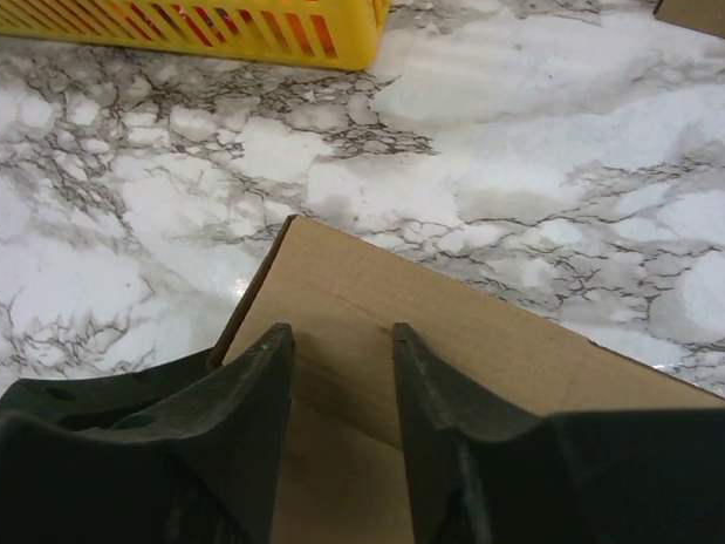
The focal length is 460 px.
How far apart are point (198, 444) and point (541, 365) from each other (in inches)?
4.08

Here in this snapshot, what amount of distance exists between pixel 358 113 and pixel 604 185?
0.482ft

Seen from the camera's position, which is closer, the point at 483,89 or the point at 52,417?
the point at 52,417

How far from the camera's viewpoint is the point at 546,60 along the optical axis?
0.267 m

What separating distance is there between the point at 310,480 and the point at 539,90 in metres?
0.238

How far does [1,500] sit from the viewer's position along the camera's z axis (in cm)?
3.4

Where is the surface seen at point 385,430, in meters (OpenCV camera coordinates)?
(0.007, 0.049, 0.142)

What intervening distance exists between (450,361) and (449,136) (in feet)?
0.550

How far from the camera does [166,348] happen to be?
27.5 centimetres

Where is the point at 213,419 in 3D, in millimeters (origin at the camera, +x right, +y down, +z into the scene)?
(-25, 24, 76)

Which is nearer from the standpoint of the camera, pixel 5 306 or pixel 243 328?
pixel 243 328

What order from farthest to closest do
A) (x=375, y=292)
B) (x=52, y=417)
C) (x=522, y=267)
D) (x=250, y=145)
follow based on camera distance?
(x=250, y=145), (x=522, y=267), (x=375, y=292), (x=52, y=417)

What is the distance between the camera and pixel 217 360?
0.157 meters

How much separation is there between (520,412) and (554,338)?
2.59 inches

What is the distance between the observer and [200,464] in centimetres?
6.3

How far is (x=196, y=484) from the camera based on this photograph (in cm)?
6.2

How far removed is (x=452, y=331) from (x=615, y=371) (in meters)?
0.047

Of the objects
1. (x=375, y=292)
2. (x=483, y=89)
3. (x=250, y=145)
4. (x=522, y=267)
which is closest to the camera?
(x=375, y=292)

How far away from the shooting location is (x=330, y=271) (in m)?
0.156

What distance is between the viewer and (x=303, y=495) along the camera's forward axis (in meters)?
0.145

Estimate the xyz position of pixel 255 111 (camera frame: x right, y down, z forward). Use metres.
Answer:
(-0.070, -0.105, 0.300)

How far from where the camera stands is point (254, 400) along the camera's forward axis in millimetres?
94

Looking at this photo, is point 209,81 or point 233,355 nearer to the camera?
point 233,355
